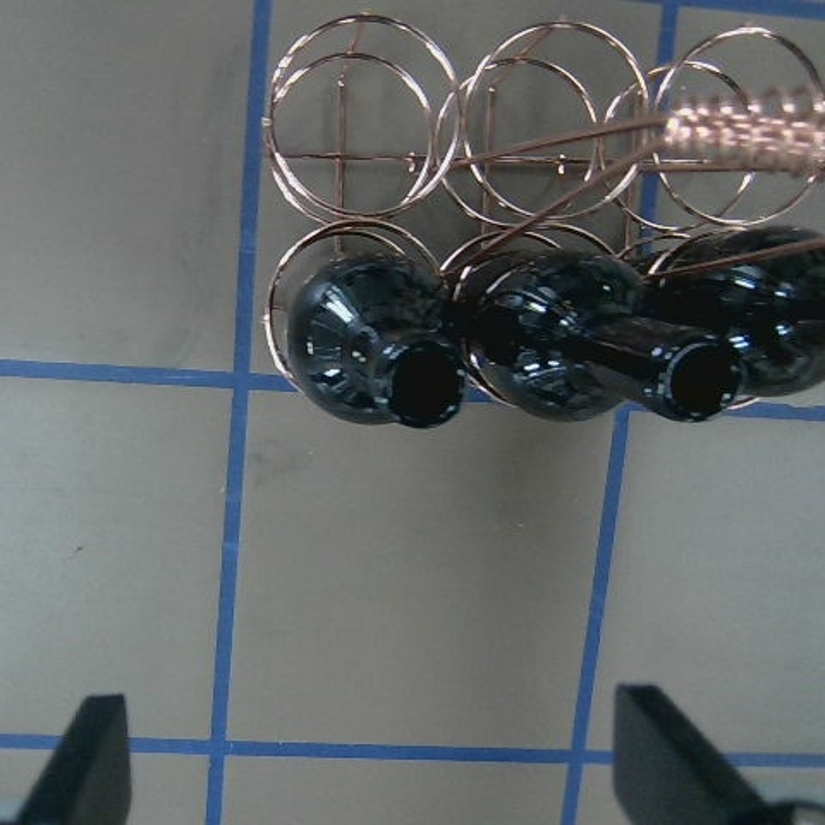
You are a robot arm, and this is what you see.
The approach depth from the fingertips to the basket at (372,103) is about 13 in.
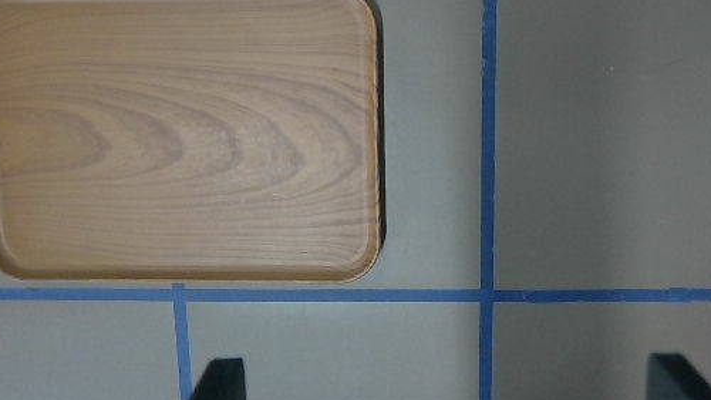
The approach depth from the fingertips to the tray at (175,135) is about 14 in.
